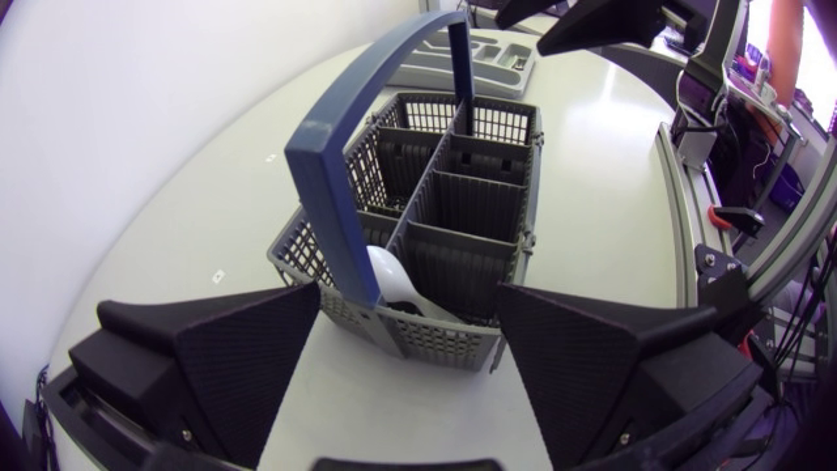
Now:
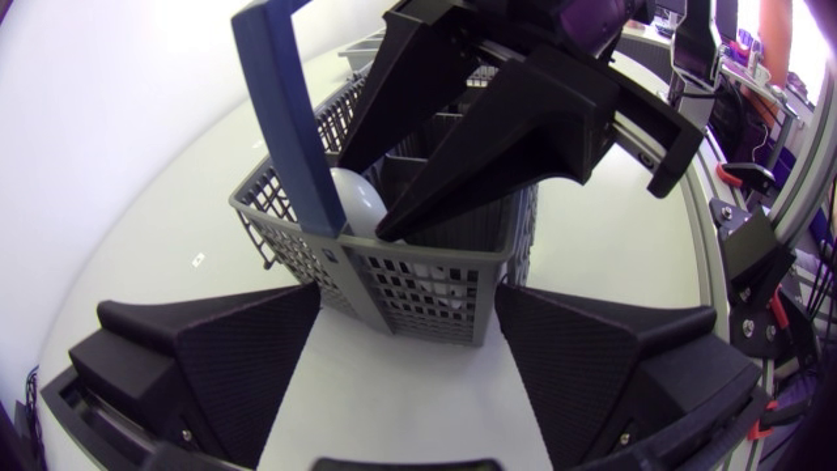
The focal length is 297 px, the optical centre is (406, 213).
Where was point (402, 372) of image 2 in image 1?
[412, 390]
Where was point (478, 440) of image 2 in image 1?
[474, 449]
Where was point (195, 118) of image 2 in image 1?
[204, 121]
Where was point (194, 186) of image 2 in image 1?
[206, 195]
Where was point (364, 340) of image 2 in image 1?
[379, 362]
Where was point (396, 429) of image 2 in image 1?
[407, 439]
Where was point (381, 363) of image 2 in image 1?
[394, 382]
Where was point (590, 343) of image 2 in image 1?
on the gripper
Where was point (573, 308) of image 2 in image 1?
on the gripper
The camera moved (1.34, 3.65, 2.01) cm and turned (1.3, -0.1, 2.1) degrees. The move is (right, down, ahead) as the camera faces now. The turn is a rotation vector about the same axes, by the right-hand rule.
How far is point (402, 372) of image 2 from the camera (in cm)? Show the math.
Match in image 1: (412, 390)
Lens distortion: too large to triangulate
Estimated depth ≈ 18.3 cm
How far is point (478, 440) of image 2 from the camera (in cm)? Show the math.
Match in image 1: (474, 449)
Lens distortion: too large to triangulate
Estimated depth ≈ 14.2 cm
